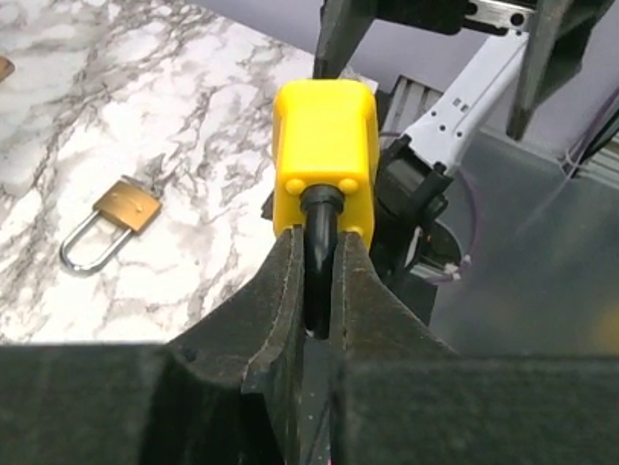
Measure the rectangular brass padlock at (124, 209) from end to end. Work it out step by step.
Real span ≈ 5.0 cm
Edges: (113, 221), (146, 189)
Span in pixels = √((146 - 113)² + (221 - 189)²) = 46 px
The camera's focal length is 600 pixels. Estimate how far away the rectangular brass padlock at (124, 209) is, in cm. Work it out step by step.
Depth = focal length · real span / span in pixels = 600 · 5.0 / 46 = 65.2 cm
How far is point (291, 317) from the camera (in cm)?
9.2
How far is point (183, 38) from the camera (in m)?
0.866
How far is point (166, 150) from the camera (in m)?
0.726
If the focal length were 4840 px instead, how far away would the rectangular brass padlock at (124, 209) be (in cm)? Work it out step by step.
Depth = focal length · real span / span in pixels = 4840 · 5.0 / 46 = 526.1 cm
